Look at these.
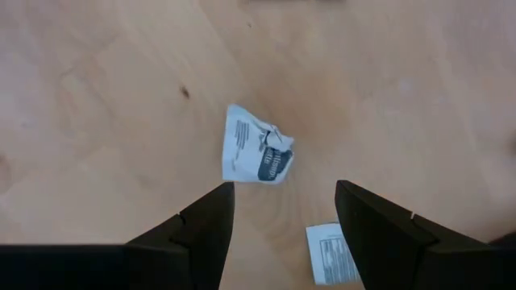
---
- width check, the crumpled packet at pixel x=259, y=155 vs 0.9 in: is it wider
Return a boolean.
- true
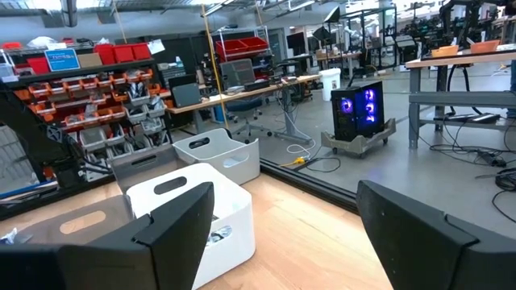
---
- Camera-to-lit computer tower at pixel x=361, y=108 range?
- 98.4 in
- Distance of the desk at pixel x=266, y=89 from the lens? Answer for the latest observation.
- 105.7 in
